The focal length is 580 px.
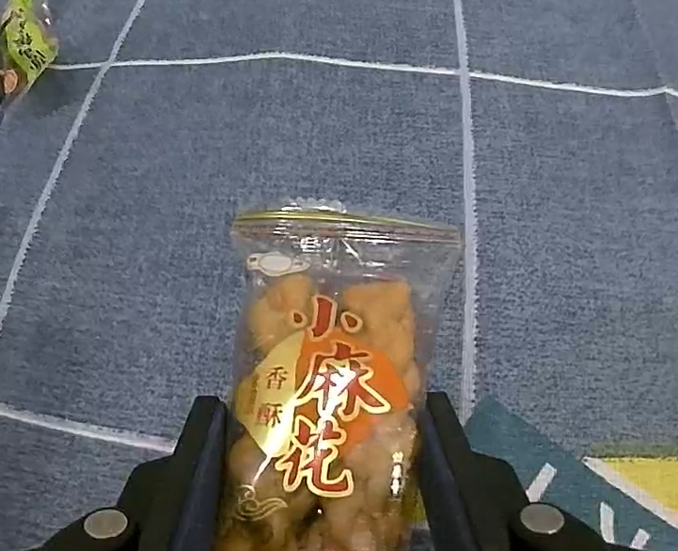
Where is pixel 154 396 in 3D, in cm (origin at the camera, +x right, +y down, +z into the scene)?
(-4.4, 2.9, 13.2)

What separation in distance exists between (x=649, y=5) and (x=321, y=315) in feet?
0.654

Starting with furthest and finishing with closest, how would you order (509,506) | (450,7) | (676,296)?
1. (450,7)
2. (676,296)
3. (509,506)

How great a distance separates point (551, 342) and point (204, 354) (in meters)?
0.085

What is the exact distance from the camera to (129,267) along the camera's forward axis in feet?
0.488

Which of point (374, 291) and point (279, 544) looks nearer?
point (279, 544)

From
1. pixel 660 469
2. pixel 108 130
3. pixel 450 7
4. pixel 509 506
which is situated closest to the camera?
pixel 509 506

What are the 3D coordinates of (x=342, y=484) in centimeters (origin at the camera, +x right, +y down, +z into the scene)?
(0.1, 3.9, 10.3)

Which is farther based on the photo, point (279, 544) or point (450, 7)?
point (450, 7)

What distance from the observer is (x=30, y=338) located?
13.9cm

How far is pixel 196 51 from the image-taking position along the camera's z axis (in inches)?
7.44

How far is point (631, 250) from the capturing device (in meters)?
0.147

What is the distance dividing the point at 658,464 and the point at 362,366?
0.255 feet

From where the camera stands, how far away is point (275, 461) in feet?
0.341

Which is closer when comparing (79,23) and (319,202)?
(319,202)

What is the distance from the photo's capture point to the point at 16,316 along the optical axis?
14.2 cm

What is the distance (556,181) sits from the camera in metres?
0.158

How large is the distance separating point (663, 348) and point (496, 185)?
65 mm

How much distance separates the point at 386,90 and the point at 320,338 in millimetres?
94

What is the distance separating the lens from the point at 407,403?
0.366ft

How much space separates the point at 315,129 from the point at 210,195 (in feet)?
0.122

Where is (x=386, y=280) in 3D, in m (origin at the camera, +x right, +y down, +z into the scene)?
(0.010, 0.001, 0.129)

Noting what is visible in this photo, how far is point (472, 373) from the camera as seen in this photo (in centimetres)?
13.3
